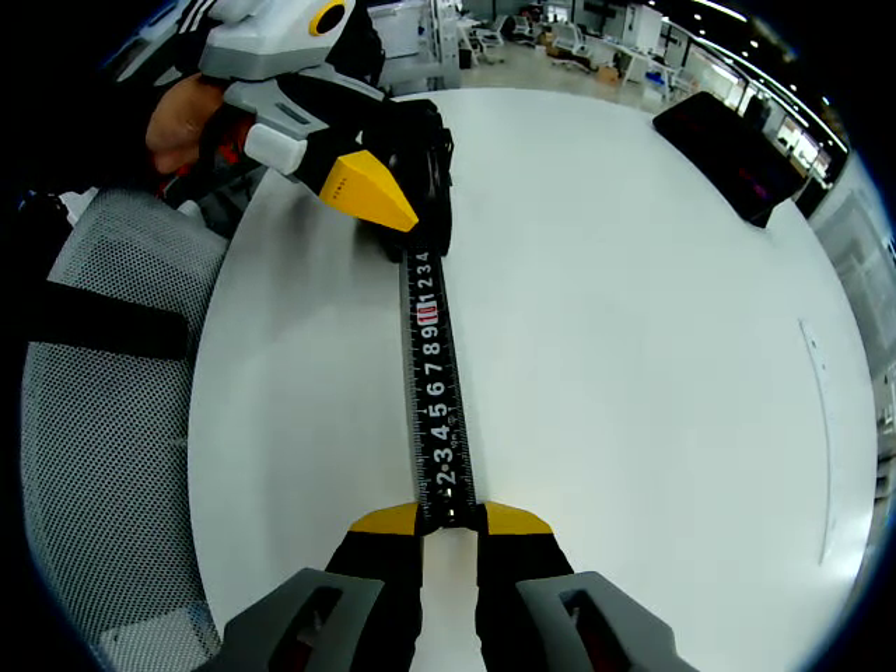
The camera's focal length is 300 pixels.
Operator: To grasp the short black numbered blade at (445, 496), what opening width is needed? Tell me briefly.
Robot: 0.022 meters wide.
